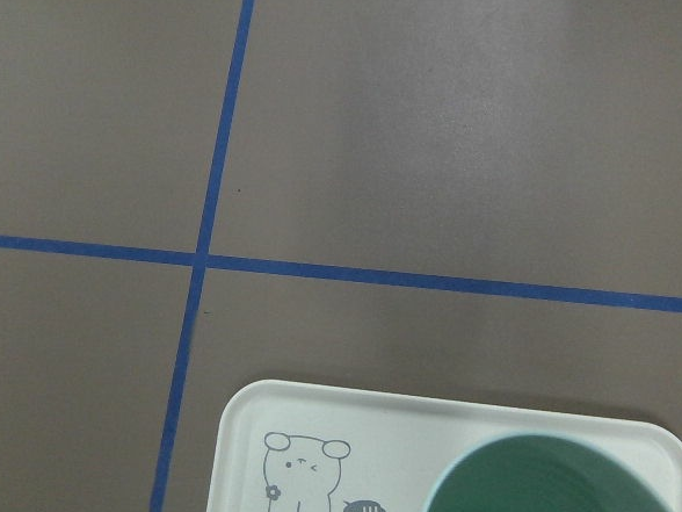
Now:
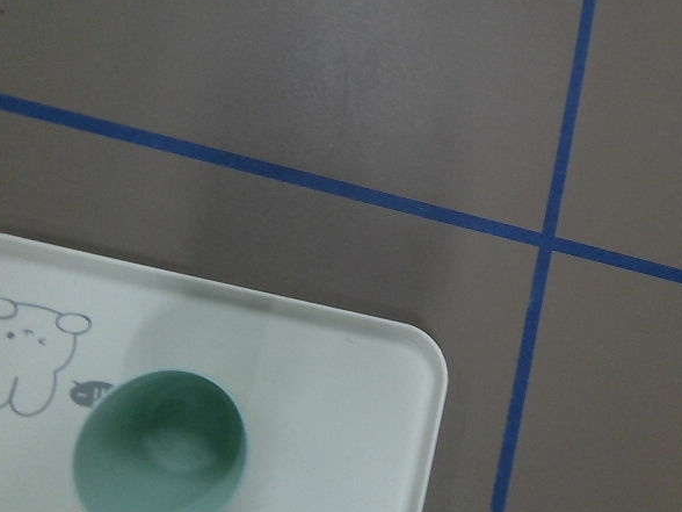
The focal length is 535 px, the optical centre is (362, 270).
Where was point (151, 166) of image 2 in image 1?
[377, 301]
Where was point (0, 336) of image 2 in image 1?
[282, 466]
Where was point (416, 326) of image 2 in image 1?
[651, 422]
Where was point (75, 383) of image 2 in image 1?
[346, 503]
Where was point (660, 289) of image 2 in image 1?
out of view
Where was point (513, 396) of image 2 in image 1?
out of view
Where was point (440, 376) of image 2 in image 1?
out of view
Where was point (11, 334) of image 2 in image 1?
[289, 464]
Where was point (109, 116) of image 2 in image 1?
[336, 264]
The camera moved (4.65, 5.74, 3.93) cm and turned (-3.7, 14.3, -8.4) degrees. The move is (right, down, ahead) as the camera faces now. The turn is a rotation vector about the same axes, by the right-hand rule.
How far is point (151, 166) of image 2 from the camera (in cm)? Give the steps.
Same point in image 1: (377, 301)
Lens distortion: small
With the camera's turn undone = (377, 301) rotated by (3.7, -14.3, 8.4) degrees = (240, 259)
Parallax in y = 259 - 166 = 93 px
Pixels from centre = 259 - 270 = -11 px
Depth = (focal length · move down - pixels from centre · move ahead) / parallax = (535 · 5.74 - (-11) · 3.93) / 93 = (3070.9 - (-43.23)) / 93 = 3114.13 / 93 = 33.5 cm
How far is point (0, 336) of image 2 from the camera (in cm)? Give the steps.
Same point in image 1: (282, 466)
Lens distortion: small
With the camera's turn undone = (282, 466) rotated by (3.7, -14.3, 8.4) degrees = (113, 417)
Parallax in x = 113 - 0 = 113 px
Pixels from centre = 113 - 362 = -249 px
Depth = (focal length · move right - pixels from centre · move ahead) / parallax = (535 · 4.65 - (-249) · 3.93) / 113 = (2487.75 - (-978.57)) / 113 = 3466.32 / 113 = 30.7 cm
